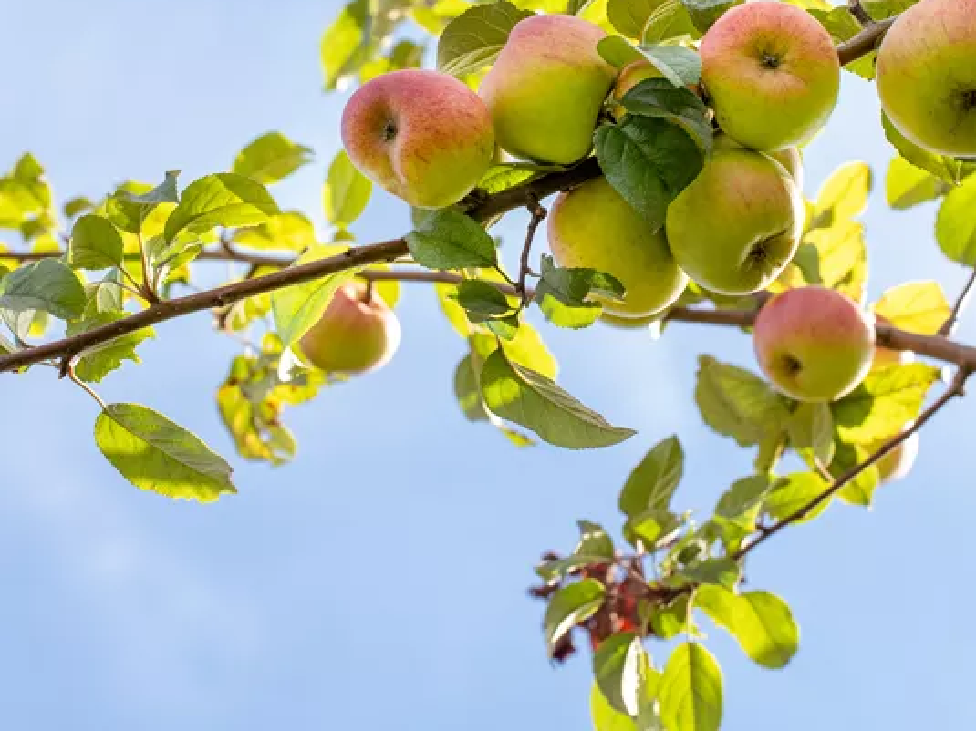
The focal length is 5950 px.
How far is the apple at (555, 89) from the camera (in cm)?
266.7
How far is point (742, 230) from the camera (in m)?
2.68
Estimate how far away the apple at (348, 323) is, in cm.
336.0
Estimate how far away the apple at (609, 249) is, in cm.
267.9
